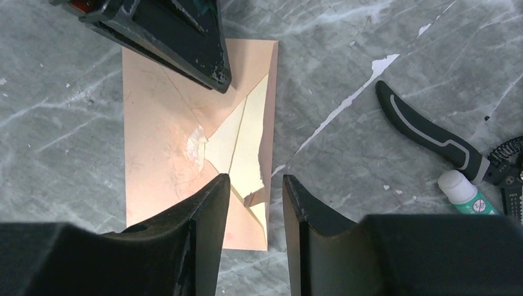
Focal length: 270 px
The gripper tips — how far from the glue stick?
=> approximately 6.1 inches
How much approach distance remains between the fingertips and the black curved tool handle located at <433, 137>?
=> approximately 1.8 inches
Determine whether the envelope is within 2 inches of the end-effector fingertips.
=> no
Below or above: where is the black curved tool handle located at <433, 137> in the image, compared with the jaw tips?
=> above
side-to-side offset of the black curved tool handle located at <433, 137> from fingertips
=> right: 4.9 inches
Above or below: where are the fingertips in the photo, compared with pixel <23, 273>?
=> above
